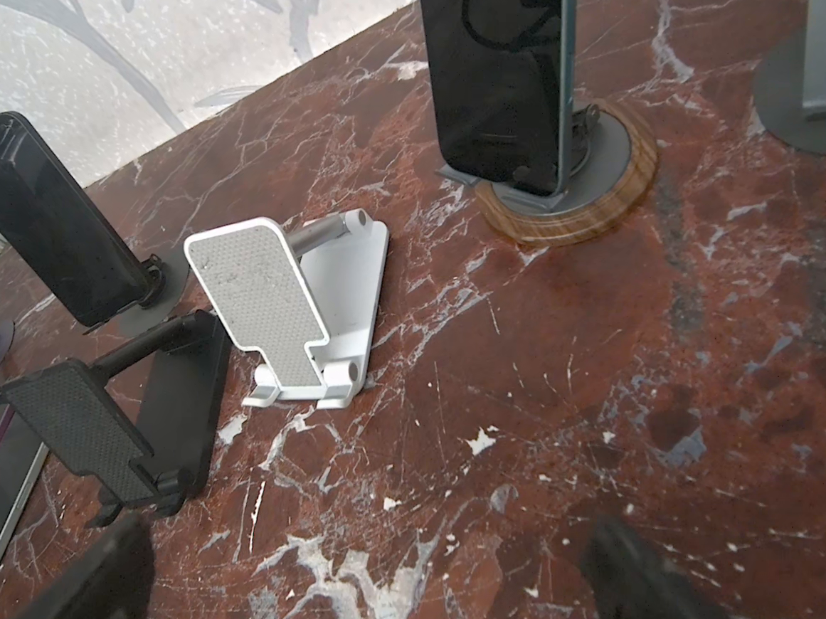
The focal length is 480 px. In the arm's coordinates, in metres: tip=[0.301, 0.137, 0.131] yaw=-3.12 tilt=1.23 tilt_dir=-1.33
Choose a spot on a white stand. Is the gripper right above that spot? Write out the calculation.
White stand: at (292, 289)
Spot straight below the gripper: (533, 610)
Offset right in the image ≈ -0.069 m
Offset up in the image ≈ 0.117 m
Image right, in the arm's axes = (cos(yaw), sin(yaw)) = (cos(-3.12), sin(-3.12)) = (-1.000, -0.022)
Image up, in the arm's axes = (-sin(yaw), cos(yaw)) = (0.022, -1.000)
Move = offset right · image right + offset up · image up = -0.069 · (-1.000, -0.022) + 0.117 · (0.022, -1.000) = (0.072, -0.115) m
Target = tip + move = (0.301, 0.137) + (0.072, -0.115) = (0.373, 0.022) m
Distance to move = √(0.072² + (-0.115)²) = 0.136 m
Lined up (within 0.02 m)? 0.136 ≥ 0.02, so no
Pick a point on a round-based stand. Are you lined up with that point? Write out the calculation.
Round-based stand: at (610, 183)
Spot straight below the gripper: (533, 610)
Offset right in the image ≈ 0.079 m
Offset up in the image ≈ 0.158 m
Image right, in the arm's axes = (cos(yaw), sin(yaw)) = (cos(-3.12), sin(-3.12)) = (-1.000, -0.022)
Image up, in the arm's axes = (-sin(yaw), cos(yaw)) = (0.022, -1.000)
Move = offset right · image right + offset up · image up = 0.079 · (-1.000, -0.022) + 0.158 · (0.022, -1.000) = (-0.076, -0.160) m
Target = tip + move = (0.301, 0.137) + (-0.076, -0.160) = (0.225, -0.023) m
Distance to move = √((-0.076)² + (-0.160)²) = 0.177 m
Lined up (within 0.02 m)? 0.177 ≥ 0.02, so no
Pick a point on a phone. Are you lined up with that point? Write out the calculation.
Phone: at (3, 165)
Spot straight below the gripper: (533, 610)
Offset right in the image ≈ -0.263 m
Offset up in the image ≈ 0.239 m
Image right, in the arm's axes = (cos(yaw), sin(yaw)) = (cos(-3.12), sin(-3.12)) = (-1.000, -0.022)
Image up, in the arm's axes = (-sin(yaw), cos(yaw)) = (0.022, -1.000)
Move = offset right · image right + offset up · image up = -0.263 · (-1.000, -0.022) + 0.239 · (0.022, -1.000) = (0.268, -0.233) m
Target = tip + move = (0.301, 0.137) + (0.268, -0.233) = (0.569, -0.096) m
Distance to move = √(0.268² + (-0.233)²) = 0.355 m
Lined up (within 0.02 m)? 0.355 ≥ 0.02, so no
